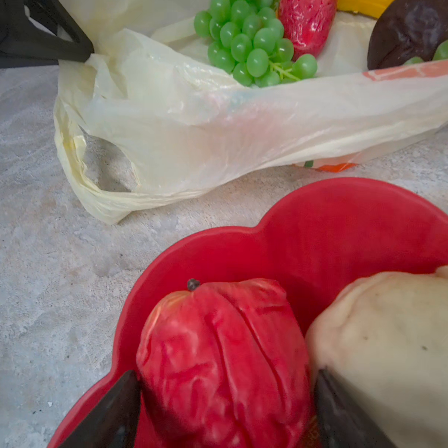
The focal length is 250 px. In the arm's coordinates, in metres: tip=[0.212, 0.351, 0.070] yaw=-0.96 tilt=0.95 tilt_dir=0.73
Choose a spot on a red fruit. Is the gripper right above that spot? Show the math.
Red fruit: pixel (220, 357)
Where the gripper would land: (222, 384)
Offset right in the picture ~ 0.003 m
Offset up in the picture ~ 0.008 m
Picture right, in the arm's axes = (cos(yaw), sin(yaw)) = (cos(-0.96), sin(-0.96)) = (0.574, -0.819)
Picture up, in the arm's axes = (-sin(yaw), cos(yaw)) = (0.819, 0.574)
Move = offset right * picture right + offset up * picture up = 0.003 * (0.574, -0.819) + 0.008 * (0.819, 0.574) = (0.008, 0.002) m
Goal = tip + move = (0.212, 0.351) + (0.008, 0.002) = (0.220, 0.353) m
Length of the move = sqrt(0.008**2 + 0.002**2) = 0.008 m
Lined up (within 0.02 m)? 0.008 < 0.02, so yes
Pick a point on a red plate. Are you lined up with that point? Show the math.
Red plate: pixel (345, 217)
Where the gripper would land: (222, 384)
Offset right in the picture ~ 0.062 m
Offset up in the picture ~ 0.071 m
Picture right, in the arm's axes = (cos(yaw), sin(yaw)) = (cos(-0.96), sin(-0.96)) = (0.574, -0.819)
Picture up, in the arm's axes = (-sin(yaw), cos(yaw)) = (0.819, 0.574)
Move = offset right * picture right + offset up * picture up = 0.062 * (0.574, -0.819) + 0.071 * (0.819, 0.574) = (0.094, -0.010) m
Goal = tip + move = (0.212, 0.351) + (0.094, -0.010) = (0.306, 0.341) m
Length of the move = sqrt(0.094**2 + (-0.010)**2) = 0.095 m
Lined up (within 0.02 m)? 0.095 >= 0.02, so no
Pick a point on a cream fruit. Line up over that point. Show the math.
Cream fruit: pixel (423, 349)
Where the gripper would land: (222, 384)
Offset right in the picture ~ 0.067 m
Offset up in the picture ~ 0.009 m
Picture right, in the arm's axes = (cos(yaw), sin(yaw)) = (cos(-0.96), sin(-0.96)) = (0.574, -0.819)
Picture up, in the arm's axes = (-sin(yaw), cos(yaw)) = (0.819, 0.574)
Move = offset right * picture right + offset up * picture up = 0.067 * (0.574, -0.819) + 0.009 * (0.819, 0.574) = (0.046, -0.050) m
Goal = tip + move = (0.212, 0.351) + (0.046, -0.050) = (0.258, 0.301) m
Length of the move = sqrt(0.046**2 + (-0.050)**2) = 0.068 m
Lined up before the move (within 0.02 m)? 0.068 >= 0.02, so no
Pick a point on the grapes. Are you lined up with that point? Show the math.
Grapes: pixel (248, 42)
Where the gripper would land: (222, 384)
Offset right in the picture ~ 0.020 m
Offset up in the picture ~ 0.238 m
Picture right, in the arm's axes = (cos(yaw), sin(yaw)) = (cos(-0.96), sin(-0.96)) = (0.574, -0.819)
Picture up, in the arm's axes = (-sin(yaw), cos(yaw)) = (0.819, 0.574)
Move = offset right * picture right + offset up * picture up = 0.020 * (0.574, -0.819) + 0.238 * (0.819, 0.574) = (0.206, 0.120) m
Goal = tip + move = (0.212, 0.351) + (0.206, 0.120) = (0.418, 0.471) m
Length of the move = sqrt(0.206**2 + 0.120**2) = 0.238 m
Lined up (within 0.02 m)? 0.238 >= 0.02, so no
